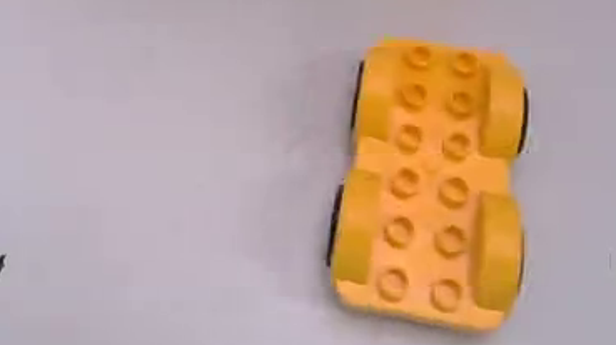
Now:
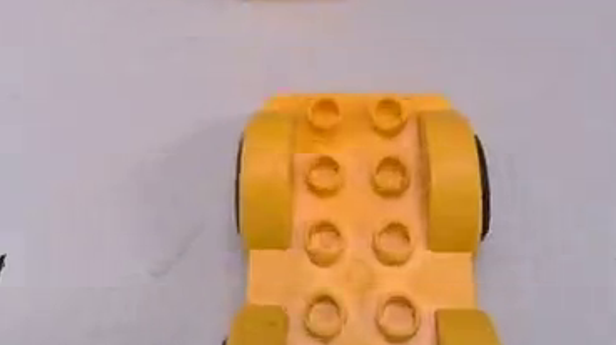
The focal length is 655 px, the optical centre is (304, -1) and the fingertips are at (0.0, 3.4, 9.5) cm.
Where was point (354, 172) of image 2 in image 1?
[436, 97]
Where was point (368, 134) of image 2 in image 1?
[448, 74]
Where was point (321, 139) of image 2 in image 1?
[415, 72]
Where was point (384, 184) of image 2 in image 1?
[456, 108]
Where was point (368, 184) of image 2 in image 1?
[444, 106]
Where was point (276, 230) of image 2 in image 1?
[378, 126]
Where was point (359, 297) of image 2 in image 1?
[430, 175]
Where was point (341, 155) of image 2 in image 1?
[428, 85]
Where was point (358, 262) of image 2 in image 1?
[431, 154]
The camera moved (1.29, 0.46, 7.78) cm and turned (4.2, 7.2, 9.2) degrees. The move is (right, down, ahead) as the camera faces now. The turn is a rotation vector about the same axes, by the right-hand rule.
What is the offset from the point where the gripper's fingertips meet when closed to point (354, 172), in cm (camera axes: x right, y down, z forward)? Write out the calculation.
Same point in image 1: (436, 97)
Lens distortion: small
With the camera's turn undone = (436, 97) rotated by (-4.2, -7.2, -9.2) degrees = (371, 128)
Parallax in y = 128 - 172 = -44 px
Pixels from centre = 128 - (-1) = 129 px
Depth = (focal length · move down - pixels from centre · move ahead) / parallax = (655 · 0.46 - 129 · 7.78) / (-44) = (301.3 - 1003.62) / (-44) = -702.32 / (-44) = 16.0 cm
Right of the camera = (x - centre x) · depth / focal length = (354 - 304) · 16.0 / 655 = 1.2 cm
Down from the camera = (y - centre y) · depth / focal length = (172 - (-1)) · 16.0 / 655 = 4.2 cm
Offset = (right, down, depth) - fingertips = (1.2, 4.2, 16.0) - (0.0, 3.4, 9.5) = (1.2, 0.8, 6.5) cm
Would the fingertips close on that exact spot? no
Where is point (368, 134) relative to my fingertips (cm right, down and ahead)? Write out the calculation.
Same point in image 1: (448, 74)
Lens distortion: small
With the camera's turn undone = (448, 74) rotated by (-4.2, -7.2, -9.2) degrees = (379, 104)
Parallax in y = 104 - 134 = -30 px
Pixels from centre = 104 - (-1) = 105 px
Depth = (focal length · move down - pixels from centre · move ahead) / parallax = (655 · 0.46 - 105 · 7.78) / (-30) = (301.3 - 816.9) / (-30) = -515.6 / (-30) = 17.2 cm
Right of the camera = (x - centre x) · depth / focal length = (368 - 304) · 17.2 / 655 = 1.7 cm
Down from the camera = (y - centre y) · depth / focal length = (134 - (-1)) · 17.2 / 655 = 3.5 cm
Offset = (right, down, depth) - fingertips = (1.7, 3.5, 17.2) - (0.0, 3.4, 9.5) = (1.7, 0.1, 7.7) cm
Would the fingertips close on that exact spot? no
